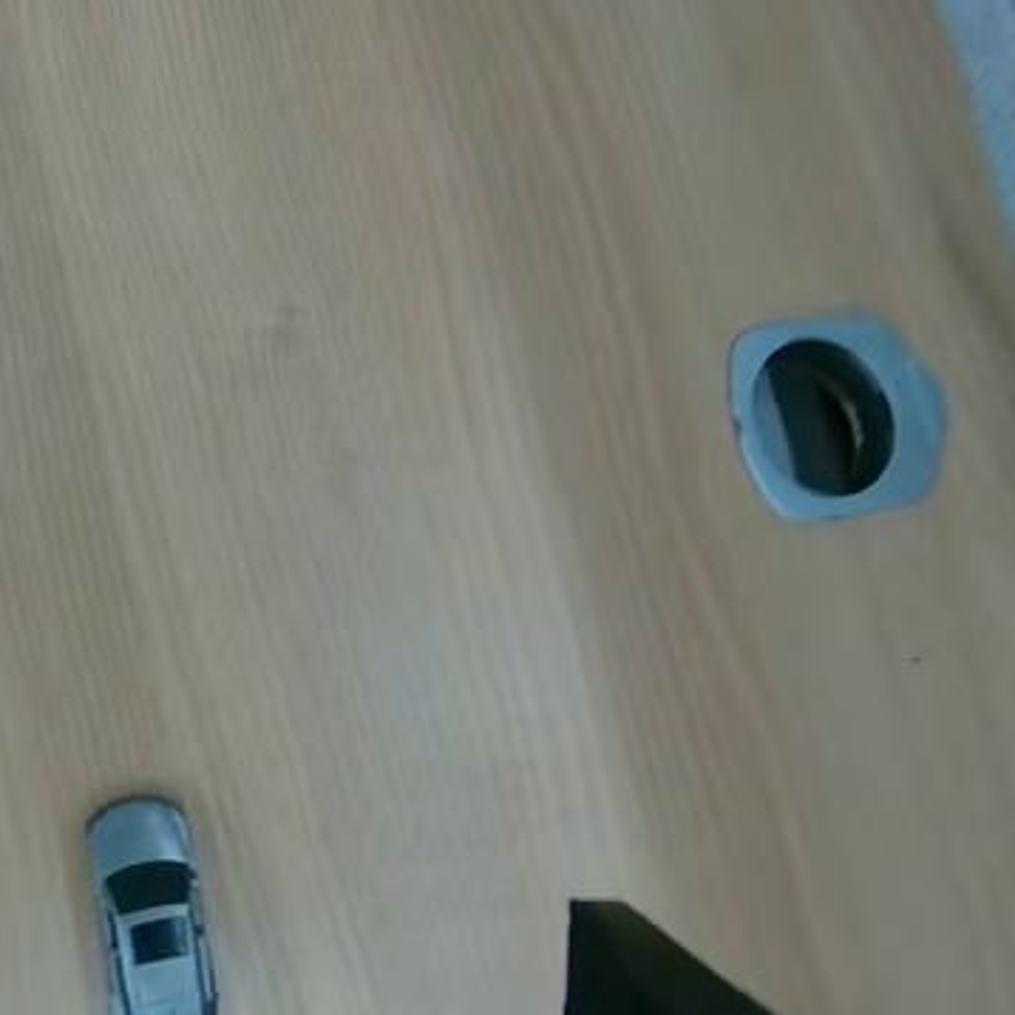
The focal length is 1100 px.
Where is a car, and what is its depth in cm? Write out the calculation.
Location: (143, 857)
Edge pixels: (102, 936), (206, 921)
Size in pixels = √((206 - 102)² + (936 - 921)²) = 105 px
Physical size ≈ 2.6 cm
Depth = focal length × physical size / size in pixels = 1100 × 2.6 / 105 = 27.2 cm
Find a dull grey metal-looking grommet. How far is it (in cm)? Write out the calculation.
Location: (837, 404)
Edge pixels: (823, 318), (856, 513)
Size in pixels = √((856 - 823)² + (513 - 318)²) = 198 px
Physical size ≈ 6.9 cm
Depth = focal length × physical size / size in pixels = 1100 × 6.9 / 198 = 38.3 cm
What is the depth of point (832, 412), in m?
0.375
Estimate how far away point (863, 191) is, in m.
0.390
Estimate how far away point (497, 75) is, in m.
0.361
